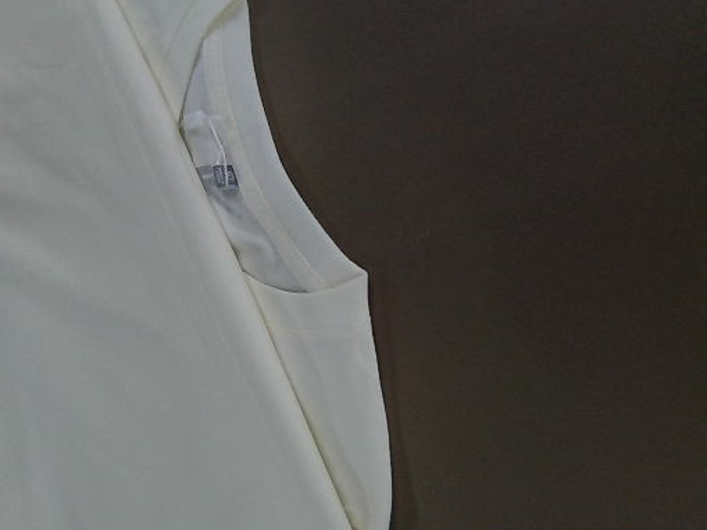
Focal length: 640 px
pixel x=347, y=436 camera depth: 33.5 centimeters
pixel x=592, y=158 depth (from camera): 28.3 centimeters
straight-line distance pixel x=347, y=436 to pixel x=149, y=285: 14.8 centimeters
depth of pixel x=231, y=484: 36.4 centimeters
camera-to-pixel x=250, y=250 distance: 35.3 centimeters
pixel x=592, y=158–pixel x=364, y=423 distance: 17.1 centimeters
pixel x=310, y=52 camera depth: 33.6 centimeters
